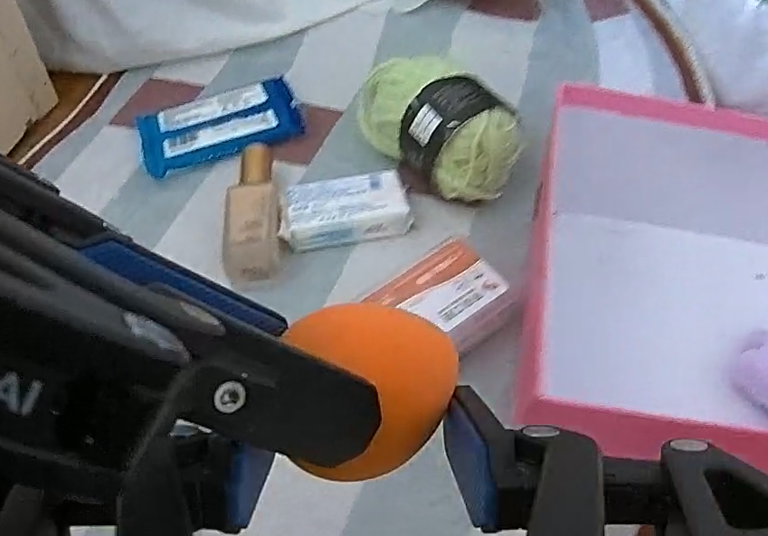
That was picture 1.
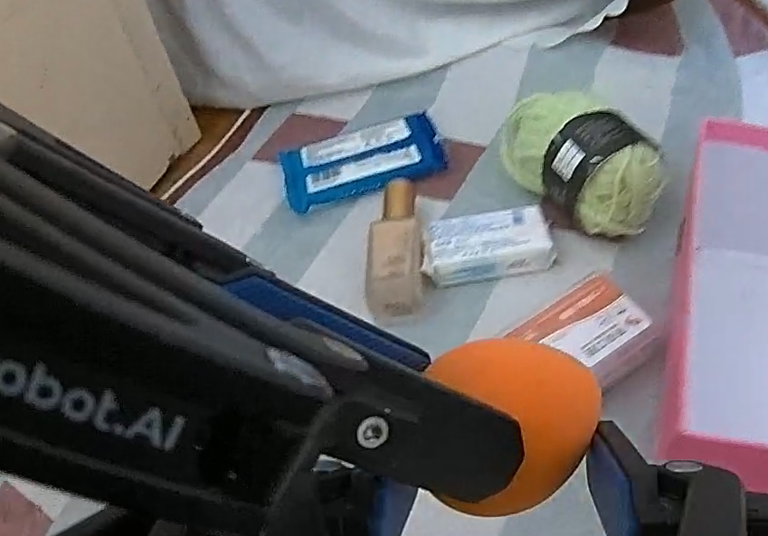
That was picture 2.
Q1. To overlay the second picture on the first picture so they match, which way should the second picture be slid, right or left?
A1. left

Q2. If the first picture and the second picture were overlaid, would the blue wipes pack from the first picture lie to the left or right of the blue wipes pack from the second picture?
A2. left

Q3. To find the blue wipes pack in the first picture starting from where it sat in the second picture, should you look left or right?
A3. left

